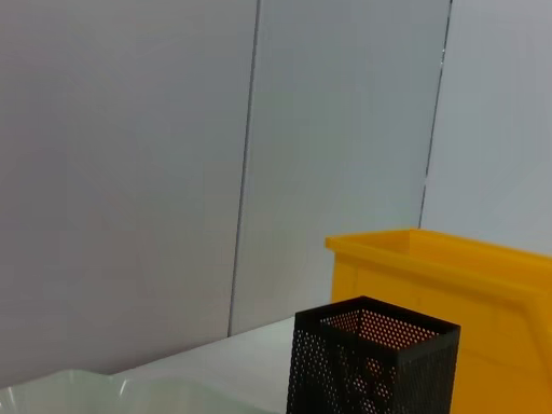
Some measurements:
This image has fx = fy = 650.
Query: Report the depth difference of pixel (276, 83) with respect to pixel (304, 326). Answer in inches.
Result: 10.2 in
Query: Which object has the greater depth, pixel (274, 248) or pixel (114, 357)?
Result: pixel (274, 248)
Query: Who's farther from the camera here, pixel (190, 25) or pixel (530, 134)?
Result: pixel (530, 134)
Query: How far off is pixel (66, 123) from whoever took this picture (inches)?
Result: 18.4 in
Query: What is the distance between pixel (530, 134) and pixel (274, 248), measured point to point (inches)?
Result: 16.2 in
Query: Could you work out the distance between pixel (304, 326) and pixel (114, 357) (inches)?
Result: 8.8 in
